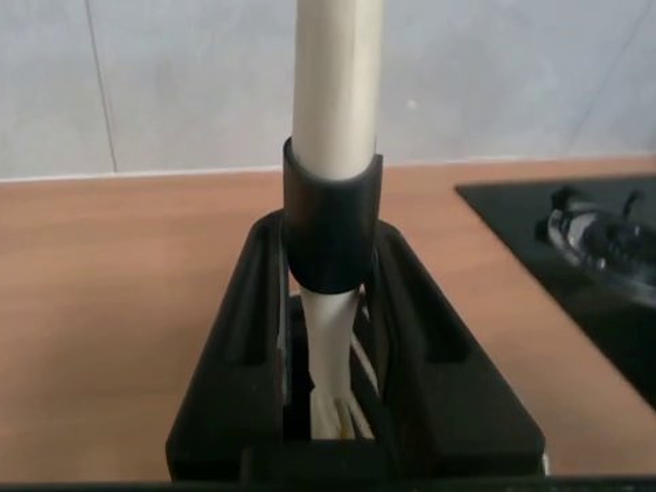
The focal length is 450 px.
Input: The point at x=591, y=465 vs the point at x=220, y=237: is the first one nearer the camera? Reply YES or NO.
Output: YES.
Input: Looking at this photo, what's the depth of the point at x=145, y=245?
Output: 51.4 cm.
Input: Need to know if the point at x=151, y=79 is further from the camera than the point at x=414, y=204. Reply YES or NO.
Output: NO.
Input: Depth to the point at x=182, y=207, please.
Output: 58.3 cm.
